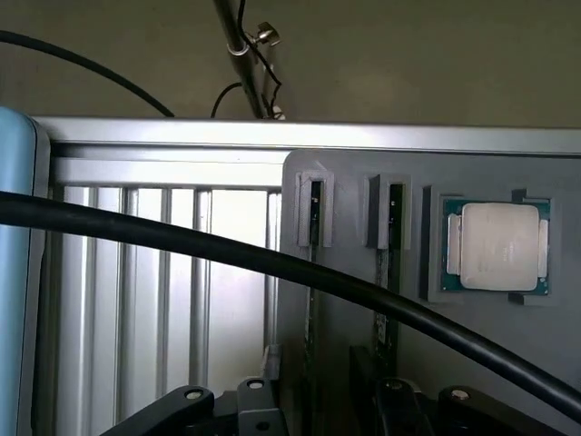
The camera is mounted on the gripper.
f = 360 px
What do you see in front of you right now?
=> I see a grey holder with a processor chip and two upright memory sticks in its slots, beside a ridged silver metal surface, with a thick black cable crossing the view.
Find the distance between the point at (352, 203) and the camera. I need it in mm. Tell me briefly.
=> Depth: 184mm.
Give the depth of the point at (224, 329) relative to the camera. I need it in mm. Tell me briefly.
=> It's about 194mm away.
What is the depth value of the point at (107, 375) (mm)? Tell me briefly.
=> Somewhere near 193mm.
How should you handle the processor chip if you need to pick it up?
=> Grip it gently by its edges and avoid touching the contacts underneath.
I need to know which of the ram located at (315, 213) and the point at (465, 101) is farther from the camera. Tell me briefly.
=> The point at (465, 101) is further.
